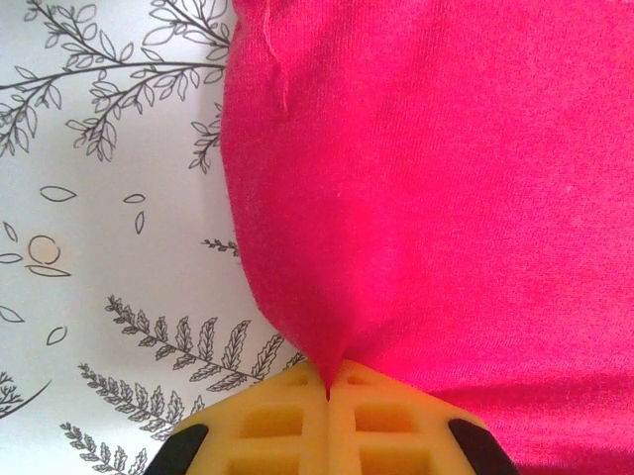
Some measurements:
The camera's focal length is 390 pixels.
What's the z-distance of the surface at (467, 155) from the camera? Answer in a sentence.
=> The camera is 84 millimeters from the surface at (467, 155).
Looking at this photo, what's the depth of the red cloth seen at (446, 198)? Tell me briefly.
=> About 86 millimeters.
Measure the surface at (138, 386) to the red cloth seen at (446, 198), straight line. Tell me briefly.
=> Somewhere around 88 millimeters.
the depth at the surface at (52, 131)? Answer in a sentence.
=> It's roughly 86 millimeters from the lens.
